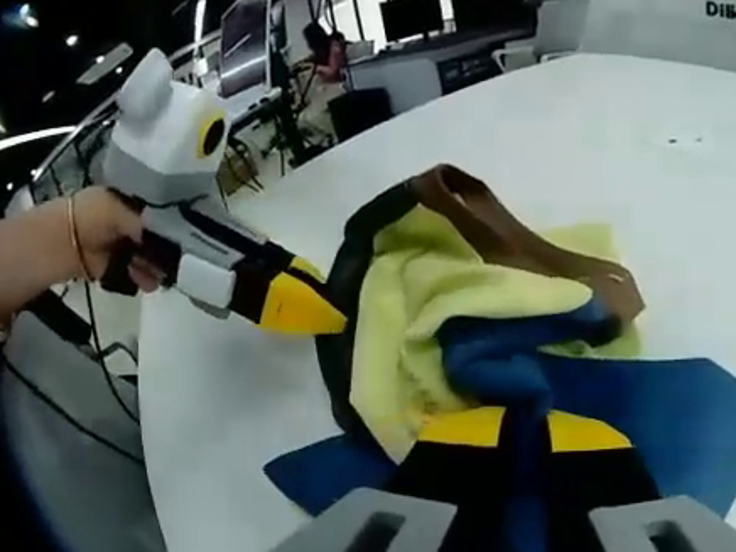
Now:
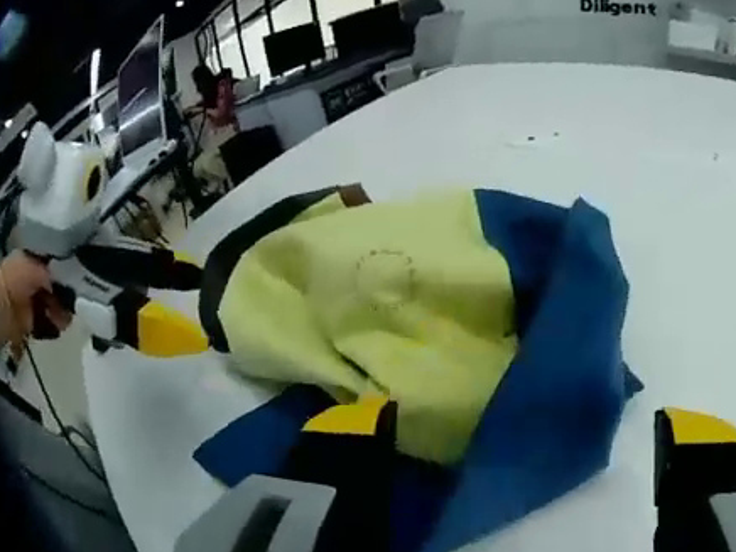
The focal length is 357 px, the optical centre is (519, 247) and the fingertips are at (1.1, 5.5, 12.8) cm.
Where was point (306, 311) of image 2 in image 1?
[417, 305]
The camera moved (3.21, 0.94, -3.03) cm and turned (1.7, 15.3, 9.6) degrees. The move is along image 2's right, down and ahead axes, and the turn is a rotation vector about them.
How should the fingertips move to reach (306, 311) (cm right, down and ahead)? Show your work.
Match in image 1: (417, 305)
Lens distortion: too large to triangulate
Depth by eye: about 16.4 cm
Right of the camera: about -11.4 cm
Down from the camera: about 3.4 cm
Offset = (right, down, depth) - fingertips = (-11.4, 3.4, 16.4) - (1.1, 5.5, 12.8) = (-12.5, -2.1, 3.6) cm
If I closed now, would that point be between the fingertips? no
